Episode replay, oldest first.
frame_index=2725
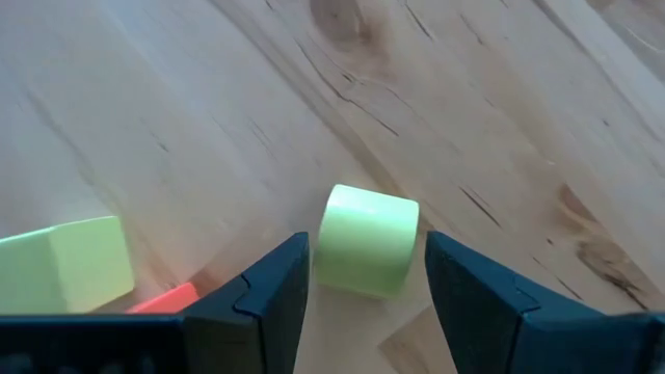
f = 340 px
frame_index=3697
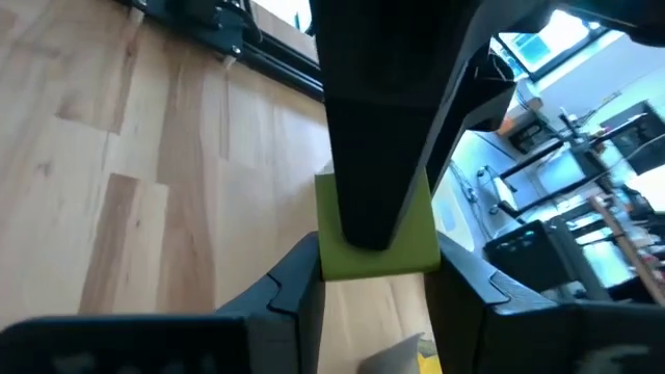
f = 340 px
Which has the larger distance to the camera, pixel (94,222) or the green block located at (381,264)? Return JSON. {"value": "pixel (94,222)"}
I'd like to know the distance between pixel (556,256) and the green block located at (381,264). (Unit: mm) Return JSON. {"value_mm": 3021}
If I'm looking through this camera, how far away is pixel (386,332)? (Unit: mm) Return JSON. {"value_mm": 382}
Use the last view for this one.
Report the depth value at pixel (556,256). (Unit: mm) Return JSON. {"value_mm": 2560}
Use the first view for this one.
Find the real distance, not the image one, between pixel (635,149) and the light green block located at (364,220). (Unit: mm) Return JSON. {"value_mm": 97}
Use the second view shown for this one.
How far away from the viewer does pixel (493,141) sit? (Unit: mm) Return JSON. {"value_mm": 4724}
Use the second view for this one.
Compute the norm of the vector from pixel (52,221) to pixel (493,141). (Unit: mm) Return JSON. {"value_mm": 5125}
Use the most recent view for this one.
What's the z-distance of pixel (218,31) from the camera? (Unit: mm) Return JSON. {"value_mm": 425}
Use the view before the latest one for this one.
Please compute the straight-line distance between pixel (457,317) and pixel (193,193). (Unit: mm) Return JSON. {"value_mm": 101}
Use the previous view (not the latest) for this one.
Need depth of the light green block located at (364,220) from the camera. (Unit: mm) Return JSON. {"value_mm": 105}
